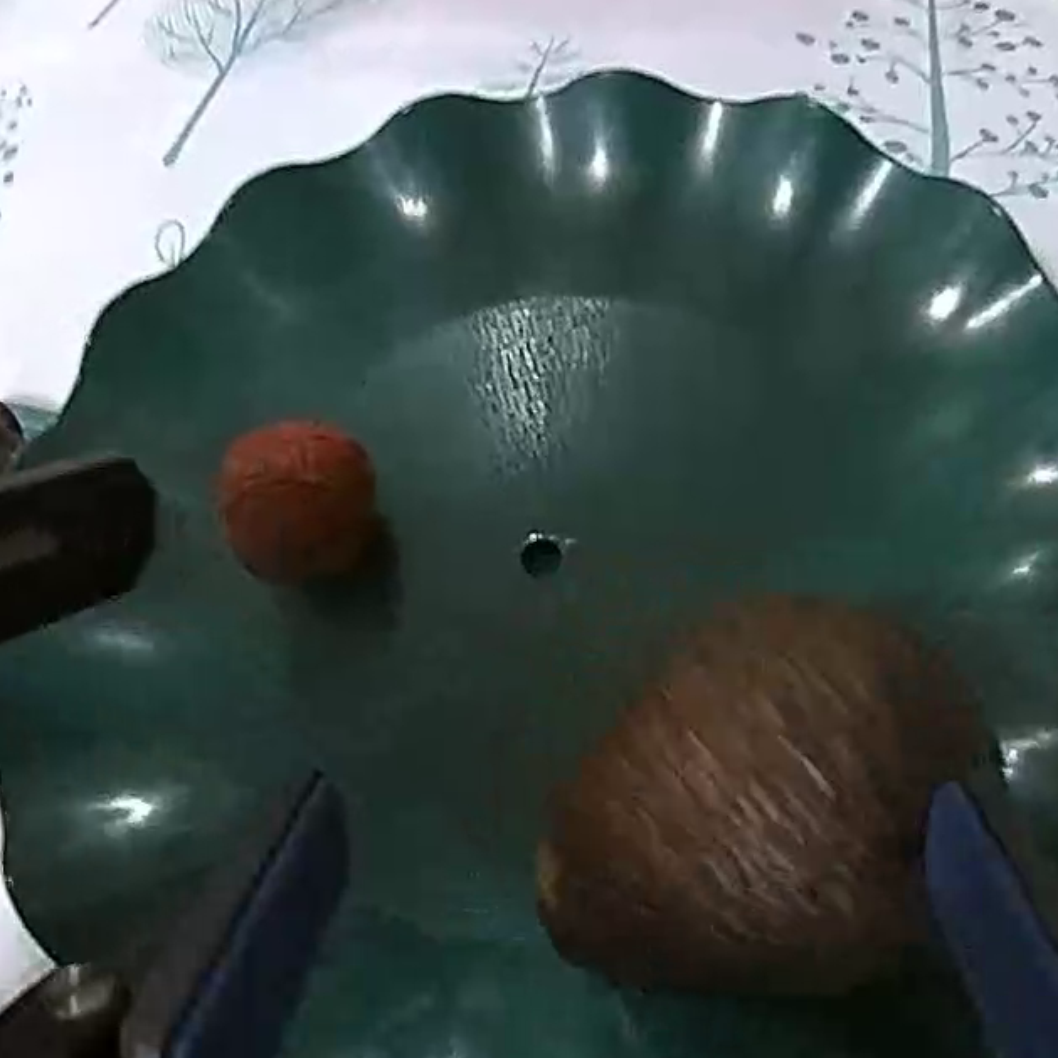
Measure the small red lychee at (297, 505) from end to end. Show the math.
Actual size ≈ 3.1 cm
Endpoints: (284, 420), (309, 580)
Size in pixels = √((309 − 284)² + (580 − 420)²) = 162 px
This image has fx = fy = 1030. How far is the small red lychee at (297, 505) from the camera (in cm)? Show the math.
Depth = focal length × actual size / size in pixels = 1030 × 3.1 / 162 = 19.7 cm
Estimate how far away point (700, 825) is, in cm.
12.9
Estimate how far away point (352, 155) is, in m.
0.24
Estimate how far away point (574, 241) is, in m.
0.24
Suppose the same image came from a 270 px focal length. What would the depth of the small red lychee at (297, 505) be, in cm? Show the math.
Depth = focal length × actual size / size in pixels = 270 × 3.1 / 162 = 5.2 cm
